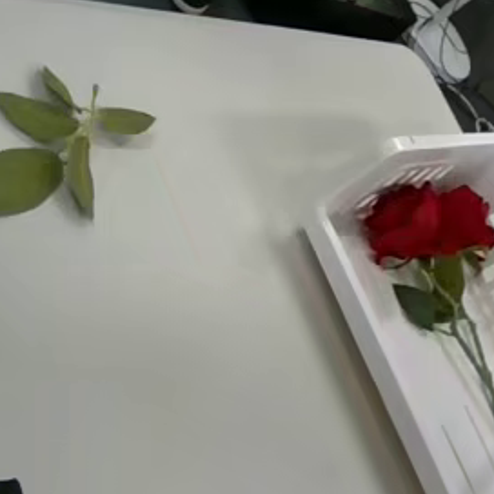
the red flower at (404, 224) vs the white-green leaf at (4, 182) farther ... The red flower
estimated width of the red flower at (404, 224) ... 0.069 m
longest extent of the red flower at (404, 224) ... 0.118 m
